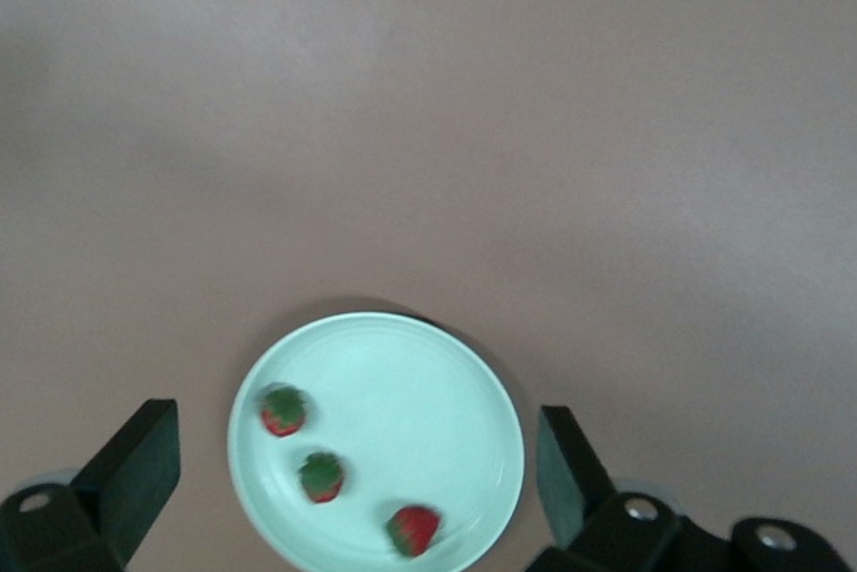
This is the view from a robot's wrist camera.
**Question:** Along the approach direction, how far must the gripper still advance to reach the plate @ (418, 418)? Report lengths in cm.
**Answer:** 25.2cm from the fingertips.

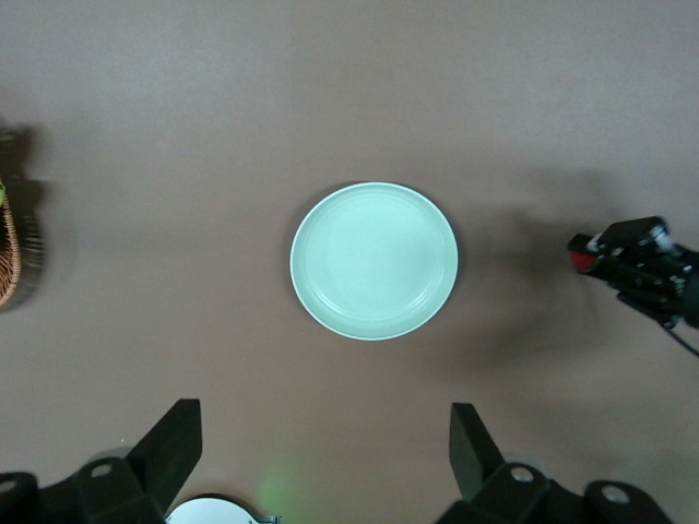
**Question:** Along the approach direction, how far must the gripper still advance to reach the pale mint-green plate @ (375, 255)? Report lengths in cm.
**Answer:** 36.2cm from the fingertips.

